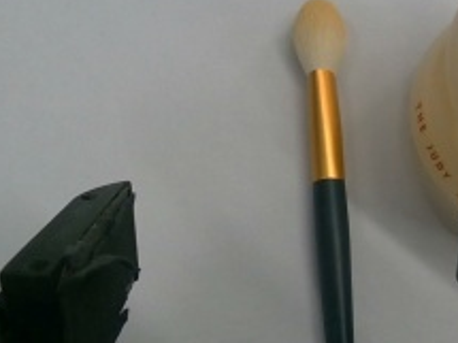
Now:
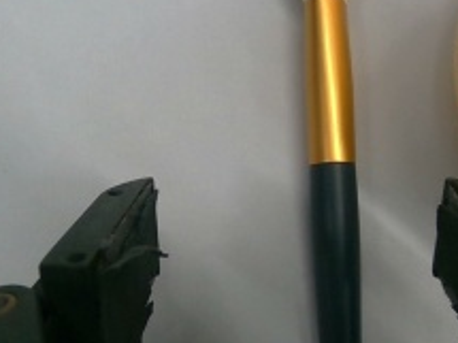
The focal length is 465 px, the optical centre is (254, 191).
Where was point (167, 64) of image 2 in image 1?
[212, 117]
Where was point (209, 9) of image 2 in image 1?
[242, 81]
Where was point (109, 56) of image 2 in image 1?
[172, 111]
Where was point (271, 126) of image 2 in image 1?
[285, 159]
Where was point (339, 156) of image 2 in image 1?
[333, 174]
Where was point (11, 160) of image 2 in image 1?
[101, 180]
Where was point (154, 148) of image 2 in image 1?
[202, 172]
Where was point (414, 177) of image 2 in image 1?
[388, 195]
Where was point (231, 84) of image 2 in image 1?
[256, 130]
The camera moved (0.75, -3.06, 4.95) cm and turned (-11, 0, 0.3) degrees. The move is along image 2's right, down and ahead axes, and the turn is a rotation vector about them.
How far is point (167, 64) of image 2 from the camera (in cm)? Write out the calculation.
Same point in image 1: (212, 117)
Lens distortion: small
With the camera's turn undone = (212, 117) rotated by (11, 0, -0.3) degrees = (209, 22)
Parallax in x = 209 - 167 = 42 px
Pixels from centre = 209 - 254 = -45 px
Depth = (focal length · move right - pixels from centre · move ahead) / parallax = (465 · 0.75 - (-45) · 4.95) / 42 = (348.75 - (-222.75)) / 42 = 571.5 / 42 = 13.6 cm
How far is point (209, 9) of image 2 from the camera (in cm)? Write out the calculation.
Same point in image 1: (242, 81)
Lens distortion: small
With the camera's turn undone = (242, 81) rotated by (11, 0, -0.3) degrees = (240, -19)
Parallax in x = 240 - 209 = 31 px
Pixels from centre = 240 - 254 = -14 px
Depth = (focal length · move right - pixels from centre · move ahead) / parallax = (465 · 0.75 - (-14) · 4.95) / 31 = (348.75 - (-69.3)) / 31 = 418.05 / 31 = 13.5 cm
